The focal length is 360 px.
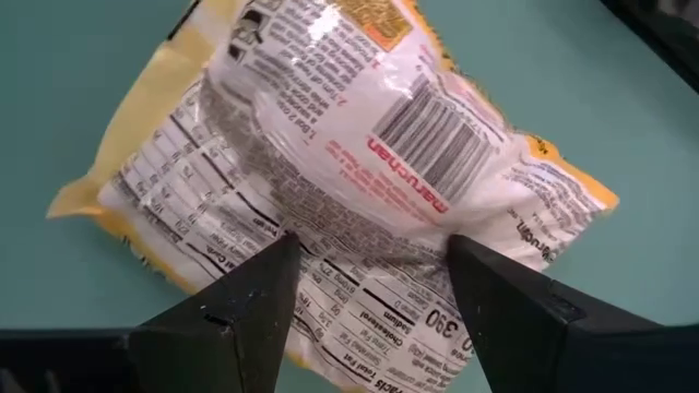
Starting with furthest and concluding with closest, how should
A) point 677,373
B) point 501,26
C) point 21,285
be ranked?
point 501,26 → point 21,285 → point 677,373

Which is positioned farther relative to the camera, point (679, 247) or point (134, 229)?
point (679, 247)

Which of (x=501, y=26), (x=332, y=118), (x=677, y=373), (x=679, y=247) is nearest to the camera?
(x=677, y=373)

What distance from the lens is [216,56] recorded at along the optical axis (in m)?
0.100

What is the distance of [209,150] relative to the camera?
4.16 inches

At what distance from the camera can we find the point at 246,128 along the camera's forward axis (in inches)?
4.01

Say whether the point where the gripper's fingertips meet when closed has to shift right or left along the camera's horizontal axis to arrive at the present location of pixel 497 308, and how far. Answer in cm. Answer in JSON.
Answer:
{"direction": "right", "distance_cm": 2.4}

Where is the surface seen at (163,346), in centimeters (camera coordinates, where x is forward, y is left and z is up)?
(3.8, 2.0, -1.6)

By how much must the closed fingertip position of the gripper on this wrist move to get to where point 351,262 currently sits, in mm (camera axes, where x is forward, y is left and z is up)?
(4, 9, -2)

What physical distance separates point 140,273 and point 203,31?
0.084 metres

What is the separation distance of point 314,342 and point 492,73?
0.400ft

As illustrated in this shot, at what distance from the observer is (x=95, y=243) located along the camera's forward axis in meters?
0.120

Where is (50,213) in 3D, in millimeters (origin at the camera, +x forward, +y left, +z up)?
(110, 92, -5)

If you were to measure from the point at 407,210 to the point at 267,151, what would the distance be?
4.3 cm

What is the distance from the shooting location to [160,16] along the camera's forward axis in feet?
0.377

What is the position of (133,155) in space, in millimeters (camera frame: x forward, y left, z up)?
(106, 63, 12)

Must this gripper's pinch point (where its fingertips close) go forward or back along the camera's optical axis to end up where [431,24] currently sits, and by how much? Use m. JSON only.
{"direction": "forward", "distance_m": 0.027}

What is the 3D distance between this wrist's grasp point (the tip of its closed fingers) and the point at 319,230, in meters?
0.021

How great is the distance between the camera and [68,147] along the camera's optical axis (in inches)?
4.49

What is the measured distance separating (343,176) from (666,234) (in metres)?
0.172

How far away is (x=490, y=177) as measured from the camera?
4.03 inches

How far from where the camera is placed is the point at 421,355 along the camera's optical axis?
116 mm

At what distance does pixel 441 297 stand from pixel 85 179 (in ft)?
0.382

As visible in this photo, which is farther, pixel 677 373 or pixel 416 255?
pixel 416 255

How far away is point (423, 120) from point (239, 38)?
55mm

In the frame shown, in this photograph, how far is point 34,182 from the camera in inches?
4.47

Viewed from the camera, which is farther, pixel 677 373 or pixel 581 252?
pixel 581 252
